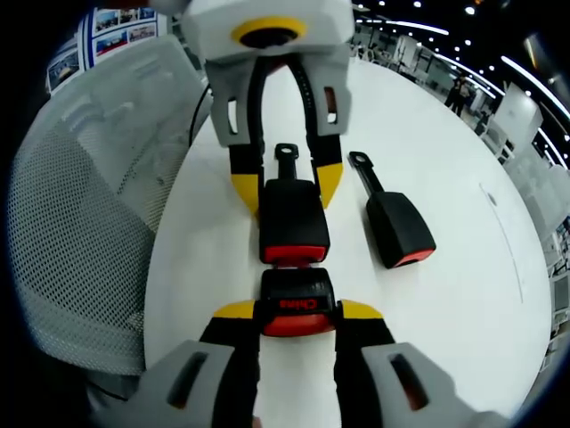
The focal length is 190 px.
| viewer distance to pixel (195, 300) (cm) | 12.3 |
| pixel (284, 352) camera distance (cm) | 11.0 |
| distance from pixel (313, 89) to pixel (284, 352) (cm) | 18.2 |
